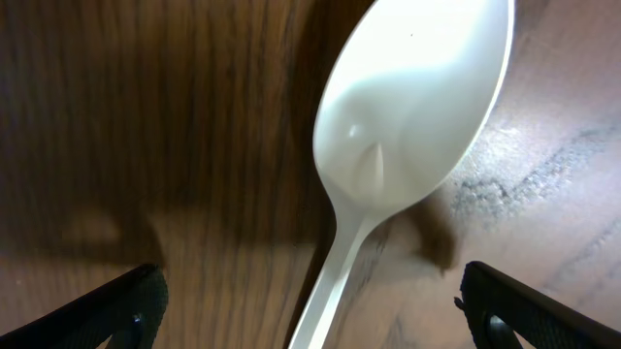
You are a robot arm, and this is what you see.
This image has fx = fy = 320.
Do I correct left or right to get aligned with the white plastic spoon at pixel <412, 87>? To reach the white plastic spoon at pixel <412, 87>, the hand has to go right.
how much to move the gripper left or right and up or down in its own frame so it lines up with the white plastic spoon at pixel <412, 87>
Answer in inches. Aligning the claw with the white plastic spoon at pixel <412, 87> in the end effector's frame takes 1.0 inches to the right and 2.3 inches up.
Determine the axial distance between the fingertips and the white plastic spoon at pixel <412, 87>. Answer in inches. To be level with the white plastic spoon at pixel <412, 87>, the gripper must still advance 0.2 inches.
